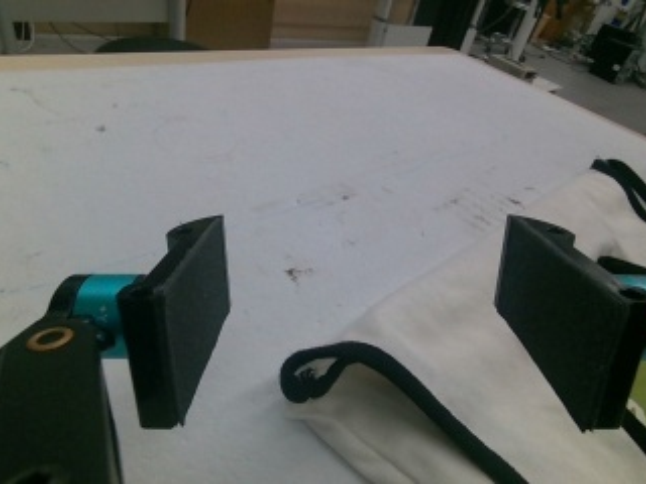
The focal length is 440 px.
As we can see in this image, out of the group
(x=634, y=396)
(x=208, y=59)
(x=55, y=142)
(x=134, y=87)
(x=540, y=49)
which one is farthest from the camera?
(x=540, y=49)

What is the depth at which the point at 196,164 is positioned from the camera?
251 mm

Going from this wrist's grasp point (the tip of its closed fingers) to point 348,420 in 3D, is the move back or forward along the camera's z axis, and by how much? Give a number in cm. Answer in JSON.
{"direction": "forward", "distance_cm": 3.3}

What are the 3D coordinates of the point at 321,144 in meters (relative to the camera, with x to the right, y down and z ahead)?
(-0.001, -0.068, 0.305)

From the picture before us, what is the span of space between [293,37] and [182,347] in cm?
255.4

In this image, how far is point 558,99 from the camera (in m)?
0.544

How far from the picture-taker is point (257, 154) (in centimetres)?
27.6

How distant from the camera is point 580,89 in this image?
10.072ft

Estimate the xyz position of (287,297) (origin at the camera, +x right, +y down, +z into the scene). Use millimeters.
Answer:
(-15, 24, 187)

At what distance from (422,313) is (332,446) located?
0.253 ft

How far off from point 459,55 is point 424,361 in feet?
1.853

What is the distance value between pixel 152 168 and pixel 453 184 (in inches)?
7.58

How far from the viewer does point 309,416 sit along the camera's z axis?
0.147 metres

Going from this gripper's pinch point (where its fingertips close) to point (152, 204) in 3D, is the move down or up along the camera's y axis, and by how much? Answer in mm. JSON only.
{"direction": "up", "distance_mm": 26}

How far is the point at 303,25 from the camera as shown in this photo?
2337 millimetres

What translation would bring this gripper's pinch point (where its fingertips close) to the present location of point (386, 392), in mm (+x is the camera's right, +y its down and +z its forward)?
(11, 43, 34)

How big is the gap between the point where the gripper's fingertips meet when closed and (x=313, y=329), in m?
0.070

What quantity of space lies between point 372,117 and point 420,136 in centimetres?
4.2

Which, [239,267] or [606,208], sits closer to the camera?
[239,267]

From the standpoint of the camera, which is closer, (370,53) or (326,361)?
(326,361)

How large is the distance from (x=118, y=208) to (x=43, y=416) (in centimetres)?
17.2

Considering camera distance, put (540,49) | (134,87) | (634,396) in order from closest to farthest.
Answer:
(634,396) → (134,87) → (540,49)

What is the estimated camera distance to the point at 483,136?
388mm

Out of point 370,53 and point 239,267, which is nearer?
point 239,267

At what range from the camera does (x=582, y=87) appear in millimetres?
3113

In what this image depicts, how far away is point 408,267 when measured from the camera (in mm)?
220

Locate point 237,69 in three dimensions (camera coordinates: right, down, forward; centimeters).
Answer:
(-7.5, -15.1, 38.2)
